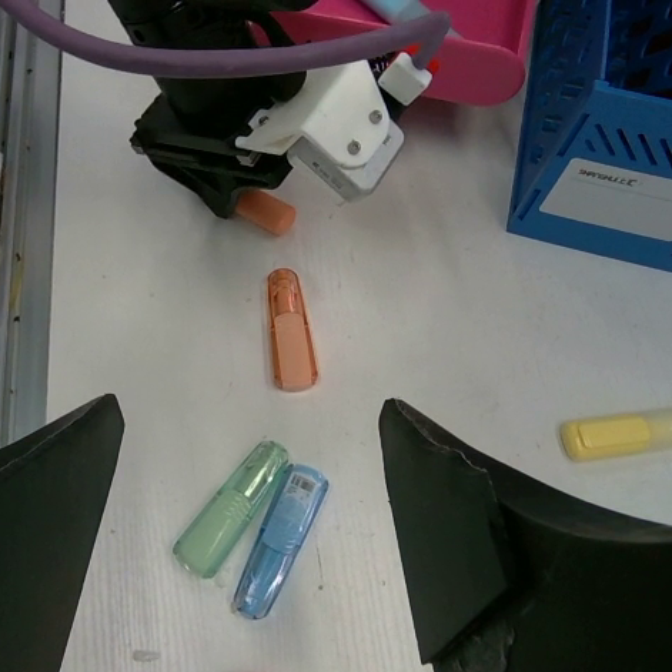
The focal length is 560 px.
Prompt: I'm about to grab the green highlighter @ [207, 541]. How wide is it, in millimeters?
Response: Something like 25 mm.

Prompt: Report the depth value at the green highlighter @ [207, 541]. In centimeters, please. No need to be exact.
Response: That's 30 cm.

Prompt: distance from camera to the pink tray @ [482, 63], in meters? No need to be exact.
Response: Its depth is about 0.34 m.

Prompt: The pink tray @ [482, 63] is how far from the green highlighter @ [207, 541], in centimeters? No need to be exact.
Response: Looks like 33 cm.

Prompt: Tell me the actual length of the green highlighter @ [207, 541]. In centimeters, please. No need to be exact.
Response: I make the green highlighter @ [207, 541] about 8 cm.

